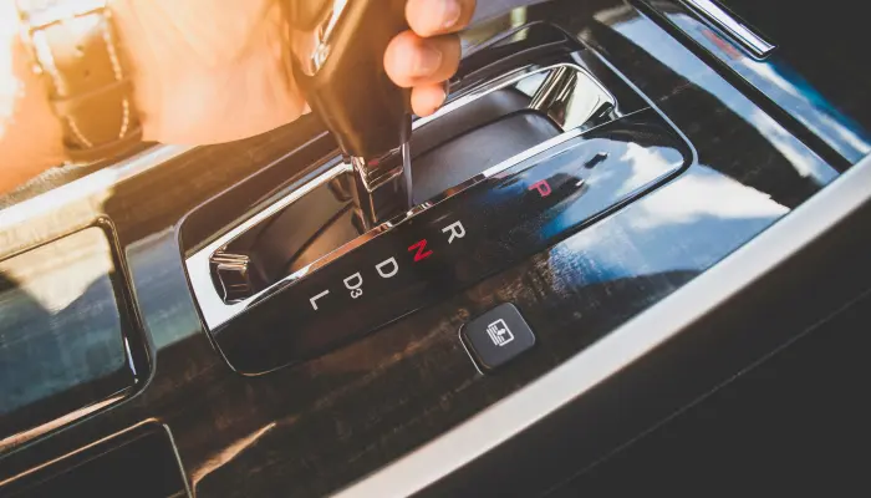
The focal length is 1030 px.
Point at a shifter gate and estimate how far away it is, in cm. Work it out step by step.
Location: (441, 243)
Opposite edges: (217, 340), (680, 138)
Size in the image = sqrt((680 - 217)**2 + (340 - 138)**2) = 505 px
Actual size ~ 19.3 cm
Distance from the camera = focal length * actual size / size in the image = 1030 * 19.3 / 505 = 39.4 cm
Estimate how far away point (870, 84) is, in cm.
40.7
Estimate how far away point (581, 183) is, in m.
0.408
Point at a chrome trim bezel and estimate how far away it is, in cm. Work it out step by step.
Location: (334, 171)
Opposite edges: (195, 294), (591, 77)
Size in the image = sqrt((591 - 195)**2 + (294 - 77)**2) = 452 px
Actual size ~ 17.2 cm
Distance from the camera = focal length * actual size / size in the image = 1030 * 17.2 / 452 = 39.2 cm
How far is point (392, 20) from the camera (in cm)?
35.3
